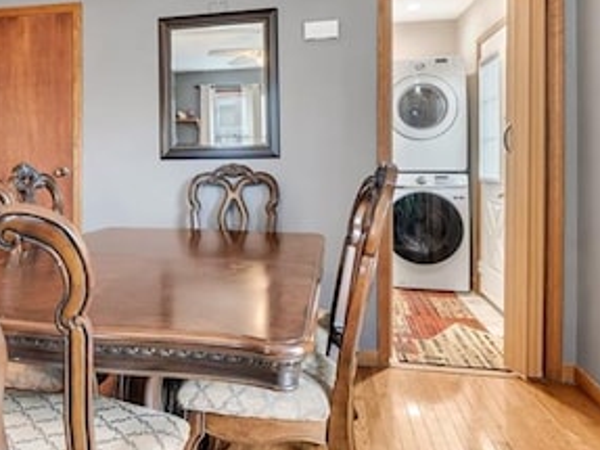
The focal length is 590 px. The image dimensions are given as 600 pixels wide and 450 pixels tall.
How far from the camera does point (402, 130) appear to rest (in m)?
5.04

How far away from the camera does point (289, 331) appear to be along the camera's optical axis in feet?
3.76

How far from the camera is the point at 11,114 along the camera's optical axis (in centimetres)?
335

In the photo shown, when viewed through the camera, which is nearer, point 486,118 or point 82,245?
point 82,245

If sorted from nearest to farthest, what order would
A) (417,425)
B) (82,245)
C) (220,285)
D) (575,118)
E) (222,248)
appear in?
(82,245), (220,285), (222,248), (417,425), (575,118)

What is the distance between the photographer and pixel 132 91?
333 cm

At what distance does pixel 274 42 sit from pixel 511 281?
173 centimetres

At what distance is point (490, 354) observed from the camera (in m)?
3.65

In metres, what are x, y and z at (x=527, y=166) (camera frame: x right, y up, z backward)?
(1.06, 0.31, -3.24)

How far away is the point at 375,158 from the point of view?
329 centimetres

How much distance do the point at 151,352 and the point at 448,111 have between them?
14.1 ft

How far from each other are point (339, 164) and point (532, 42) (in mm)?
1070

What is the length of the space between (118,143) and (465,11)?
3238 mm

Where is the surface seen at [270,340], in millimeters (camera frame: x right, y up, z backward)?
(-62, -199, -1085)

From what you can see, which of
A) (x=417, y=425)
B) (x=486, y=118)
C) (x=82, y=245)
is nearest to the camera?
(x=82, y=245)

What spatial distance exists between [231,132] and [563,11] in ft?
5.58

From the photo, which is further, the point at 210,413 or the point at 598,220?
the point at 598,220

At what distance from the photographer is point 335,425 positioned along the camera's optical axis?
5.34ft

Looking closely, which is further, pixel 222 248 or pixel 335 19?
pixel 335 19

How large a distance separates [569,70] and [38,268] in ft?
8.71

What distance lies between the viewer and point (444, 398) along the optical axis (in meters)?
2.97

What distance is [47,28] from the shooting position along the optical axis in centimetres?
330

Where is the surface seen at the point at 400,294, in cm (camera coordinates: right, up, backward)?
(71, -51, -503)
